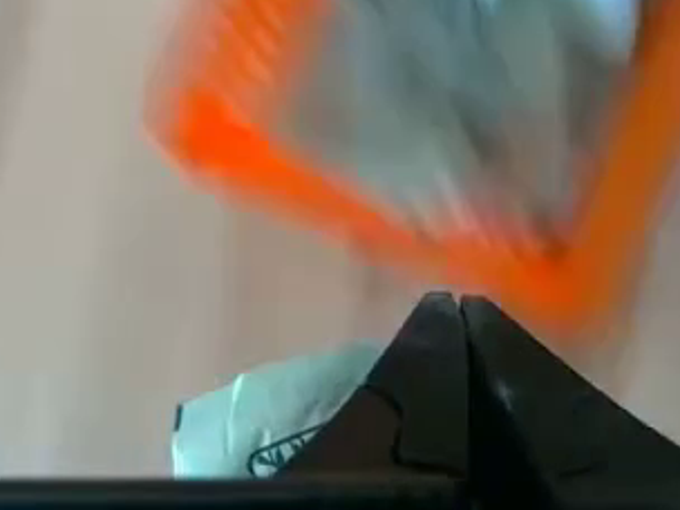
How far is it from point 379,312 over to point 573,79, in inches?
Approximately 3.5 inches.
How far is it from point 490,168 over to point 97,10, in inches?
Approximately 5.4 inches.
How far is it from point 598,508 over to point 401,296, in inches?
Approximately 6.6 inches.
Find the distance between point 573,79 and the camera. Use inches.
It's roughly 7.7 inches from the lens.
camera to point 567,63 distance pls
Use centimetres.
Maybe 19.0 centimetres.
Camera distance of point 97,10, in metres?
It's 0.237 metres away.
